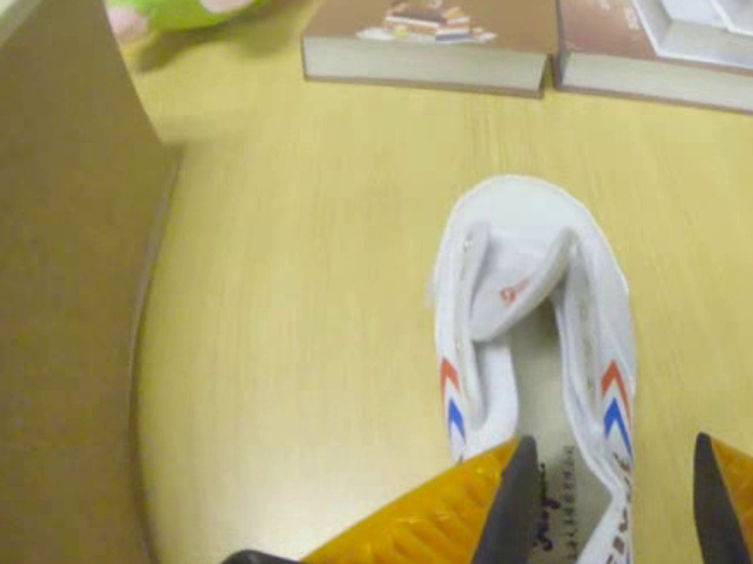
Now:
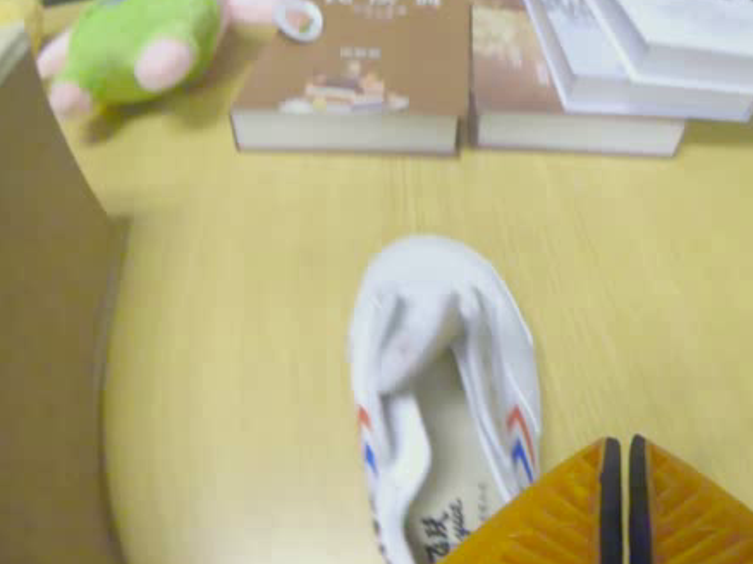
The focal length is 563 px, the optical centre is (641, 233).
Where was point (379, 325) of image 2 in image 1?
[468, 267]
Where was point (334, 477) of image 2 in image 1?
[402, 437]
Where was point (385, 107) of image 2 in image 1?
[471, 39]
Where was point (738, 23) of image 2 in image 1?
out of view
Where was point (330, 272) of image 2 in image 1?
[405, 211]
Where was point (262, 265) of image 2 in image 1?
[329, 201]
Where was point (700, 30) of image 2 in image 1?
out of view
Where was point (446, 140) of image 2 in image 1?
[531, 79]
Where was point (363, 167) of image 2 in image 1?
[441, 105]
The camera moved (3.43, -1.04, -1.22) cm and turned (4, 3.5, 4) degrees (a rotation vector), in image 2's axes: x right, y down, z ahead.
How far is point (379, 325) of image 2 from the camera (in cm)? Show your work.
Match in image 1: (468, 267)
Lens distortion: too large to triangulate
Estimated depth ≈ 23.3 cm
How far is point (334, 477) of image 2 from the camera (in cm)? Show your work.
Match in image 1: (402, 437)
Lens distortion: too large to triangulate
Estimated depth ≈ 21.3 cm
